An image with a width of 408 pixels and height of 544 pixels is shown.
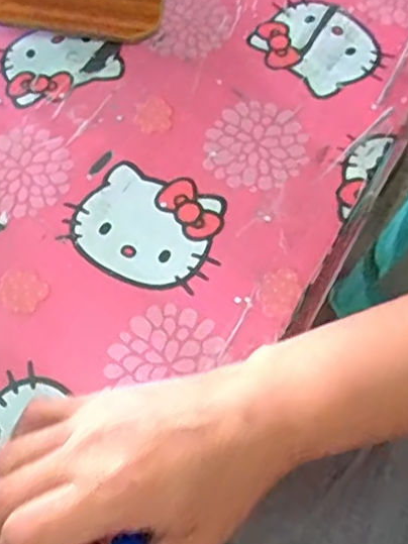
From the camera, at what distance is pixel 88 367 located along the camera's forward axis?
0.338 metres

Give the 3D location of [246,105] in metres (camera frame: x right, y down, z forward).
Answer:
(0.027, -0.107, 0.416)

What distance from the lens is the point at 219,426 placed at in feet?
0.879

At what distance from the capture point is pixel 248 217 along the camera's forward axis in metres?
0.382

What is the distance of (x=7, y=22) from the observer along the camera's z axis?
1.417 ft

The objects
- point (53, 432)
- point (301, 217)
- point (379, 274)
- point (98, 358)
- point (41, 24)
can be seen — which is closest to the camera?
point (53, 432)

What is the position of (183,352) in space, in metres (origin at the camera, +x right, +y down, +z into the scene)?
(-0.011, 0.041, 0.345)

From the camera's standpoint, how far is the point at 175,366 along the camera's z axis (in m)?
0.341

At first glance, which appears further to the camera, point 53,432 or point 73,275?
point 73,275

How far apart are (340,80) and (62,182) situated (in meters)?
0.191

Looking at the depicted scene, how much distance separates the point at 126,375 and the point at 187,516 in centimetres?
9.6

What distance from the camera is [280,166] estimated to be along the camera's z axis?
397 mm

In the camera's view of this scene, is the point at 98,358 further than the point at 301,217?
No

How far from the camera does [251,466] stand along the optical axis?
10.56 inches

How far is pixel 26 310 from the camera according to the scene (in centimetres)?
34.9

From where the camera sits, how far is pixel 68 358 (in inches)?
13.37

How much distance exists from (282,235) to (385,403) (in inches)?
4.69

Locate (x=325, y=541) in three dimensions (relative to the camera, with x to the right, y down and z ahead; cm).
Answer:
(7.0, 15.8, 42.2)

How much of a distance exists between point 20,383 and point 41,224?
0.093 metres

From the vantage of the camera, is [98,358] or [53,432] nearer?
[53,432]

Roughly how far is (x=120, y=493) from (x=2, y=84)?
0.290m

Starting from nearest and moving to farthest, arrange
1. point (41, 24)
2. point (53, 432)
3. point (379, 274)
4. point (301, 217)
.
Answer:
point (53, 432) < point (301, 217) < point (41, 24) < point (379, 274)

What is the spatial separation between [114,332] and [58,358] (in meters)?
0.032
